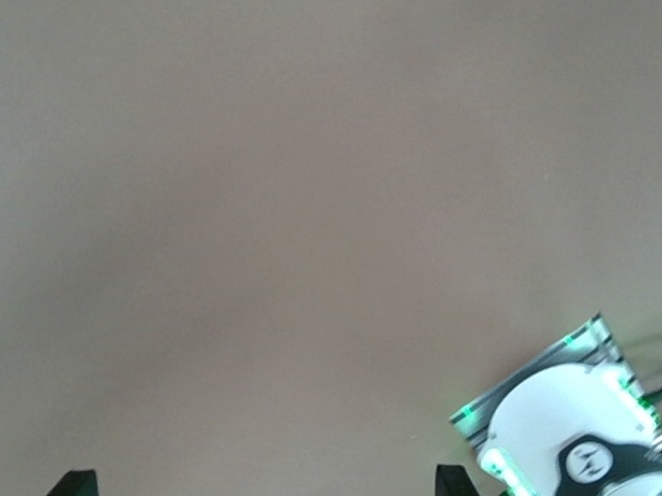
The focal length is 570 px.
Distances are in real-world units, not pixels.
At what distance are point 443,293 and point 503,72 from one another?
20.6 cm

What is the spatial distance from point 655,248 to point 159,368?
504mm

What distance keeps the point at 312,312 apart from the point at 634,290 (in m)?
0.346

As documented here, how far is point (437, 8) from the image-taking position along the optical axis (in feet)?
1.423

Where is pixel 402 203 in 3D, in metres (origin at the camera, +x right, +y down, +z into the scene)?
(0.061, -0.038, 0.499)

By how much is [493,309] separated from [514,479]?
178mm

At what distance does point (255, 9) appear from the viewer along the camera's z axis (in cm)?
40.4

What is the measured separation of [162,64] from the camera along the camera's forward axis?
0.404 meters

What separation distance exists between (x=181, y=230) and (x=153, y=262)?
0.037m

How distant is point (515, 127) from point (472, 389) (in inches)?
11.18

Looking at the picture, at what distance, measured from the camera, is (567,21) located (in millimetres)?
462

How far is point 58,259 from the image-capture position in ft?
1.469

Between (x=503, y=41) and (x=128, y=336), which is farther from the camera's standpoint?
(x=128, y=336)

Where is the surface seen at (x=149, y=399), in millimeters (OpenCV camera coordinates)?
(-171, 143, 526)

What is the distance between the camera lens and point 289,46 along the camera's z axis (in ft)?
1.379

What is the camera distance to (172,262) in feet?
1.550

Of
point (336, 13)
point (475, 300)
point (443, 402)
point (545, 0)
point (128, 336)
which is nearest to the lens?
point (336, 13)

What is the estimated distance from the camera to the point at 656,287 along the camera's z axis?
61.3 cm

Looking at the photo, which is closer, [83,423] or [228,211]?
[228,211]

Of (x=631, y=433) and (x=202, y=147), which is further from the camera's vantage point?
(x=631, y=433)

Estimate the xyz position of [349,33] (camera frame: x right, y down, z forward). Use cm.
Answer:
(1.3, -15.9, 42.6)

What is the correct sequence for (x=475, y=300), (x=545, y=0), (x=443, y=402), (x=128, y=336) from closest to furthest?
(x=545, y=0)
(x=128, y=336)
(x=475, y=300)
(x=443, y=402)

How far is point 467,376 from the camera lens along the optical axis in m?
0.607
